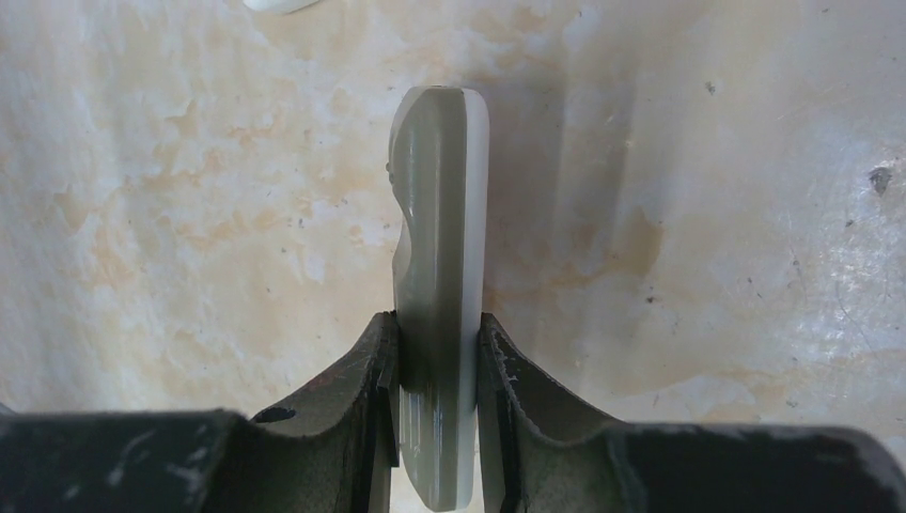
Need depth of the grey remote control at (438, 214) from the camera.
5 inches.

